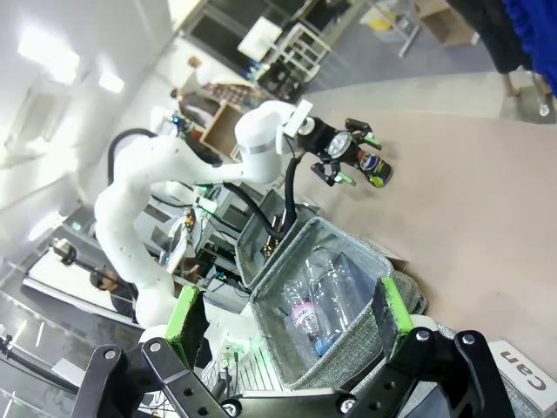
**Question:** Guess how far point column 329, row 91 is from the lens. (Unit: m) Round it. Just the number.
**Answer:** 3.9

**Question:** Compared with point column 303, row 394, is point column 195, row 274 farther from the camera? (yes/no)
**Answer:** yes

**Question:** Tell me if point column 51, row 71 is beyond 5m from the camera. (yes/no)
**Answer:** no

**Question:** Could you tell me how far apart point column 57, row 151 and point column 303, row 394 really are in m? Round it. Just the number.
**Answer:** 4.2

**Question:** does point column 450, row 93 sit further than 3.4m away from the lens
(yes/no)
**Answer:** no

